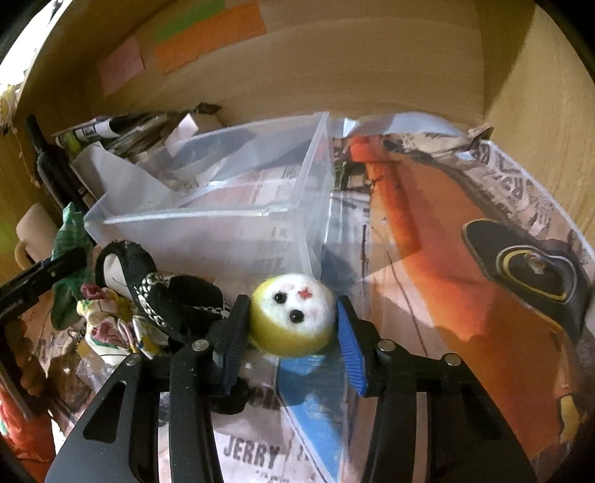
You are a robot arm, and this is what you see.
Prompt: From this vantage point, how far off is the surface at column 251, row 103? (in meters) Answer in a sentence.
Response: Along the camera's viewing axis, the surface at column 251, row 103 is 0.307 m out.

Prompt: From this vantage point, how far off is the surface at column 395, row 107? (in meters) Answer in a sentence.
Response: Along the camera's viewing axis, the surface at column 395, row 107 is 0.265 m out.

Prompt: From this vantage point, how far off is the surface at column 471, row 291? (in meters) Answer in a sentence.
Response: Along the camera's viewing axis, the surface at column 471, row 291 is 0.119 m out.

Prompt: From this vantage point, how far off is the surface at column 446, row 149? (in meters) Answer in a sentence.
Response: Along the camera's viewing axis, the surface at column 446, row 149 is 0.273 m out.

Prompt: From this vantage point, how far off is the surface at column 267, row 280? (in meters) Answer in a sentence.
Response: Along the camera's viewing axis, the surface at column 267, row 280 is 0.118 m out.

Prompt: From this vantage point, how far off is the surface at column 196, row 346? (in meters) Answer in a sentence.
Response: Along the camera's viewing axis, the surface at column 196, row 346 is 0.073 m out.

